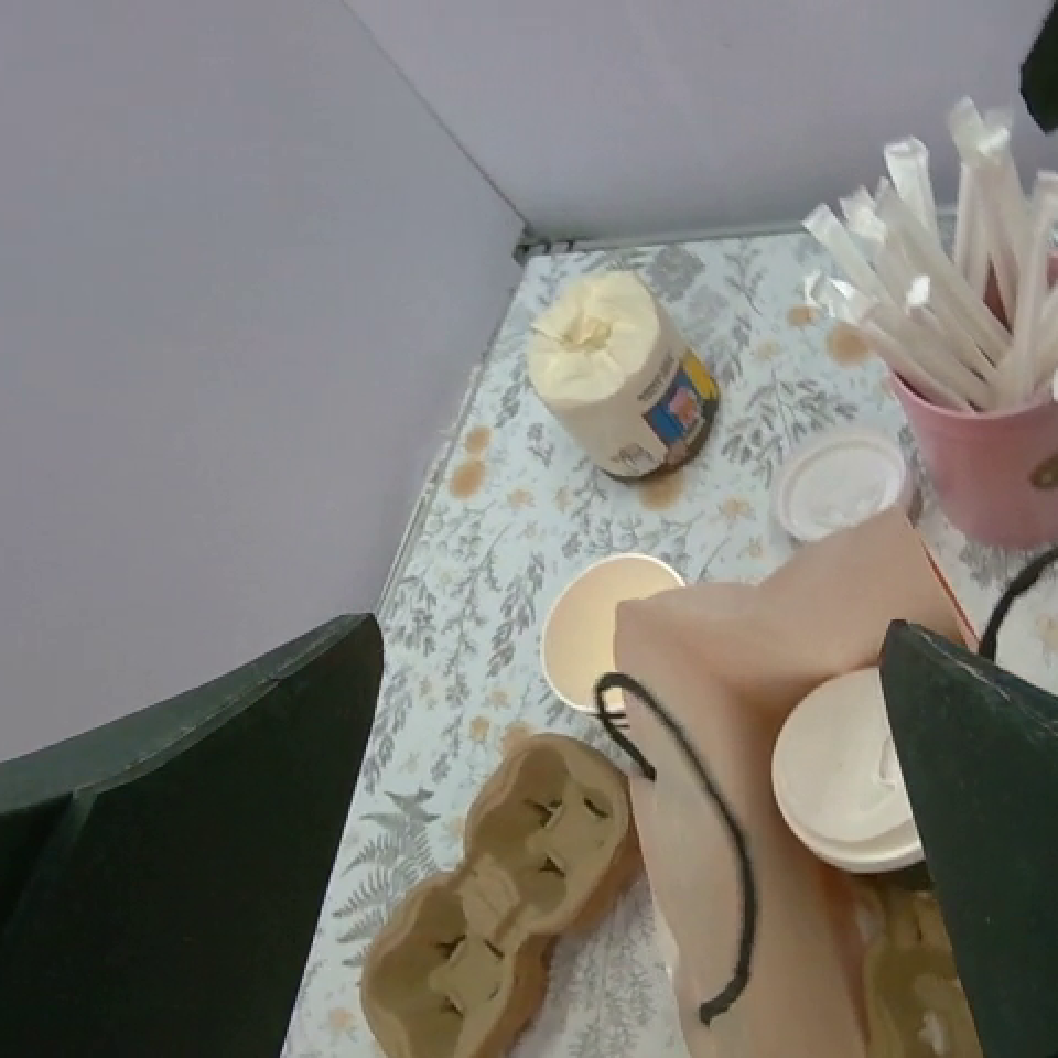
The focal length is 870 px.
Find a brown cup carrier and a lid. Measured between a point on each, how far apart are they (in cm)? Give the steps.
Brown cup carrier: pixel (459, 959), depth: about 55.8 cm
Lid: pixel (845, 474), depth: about 58.7 cm
Gap across the image: about 40.8 cm
Depth gap = 58.7 - 55.8 = 2.9 cm
Distance = sqrt(gap across the image^2 + depth gap^2) = sqrt(40.8^2 + 2.9^2) = 40.9 cm
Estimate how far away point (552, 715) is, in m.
0.637
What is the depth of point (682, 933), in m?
0.279
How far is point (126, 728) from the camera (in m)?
0.092
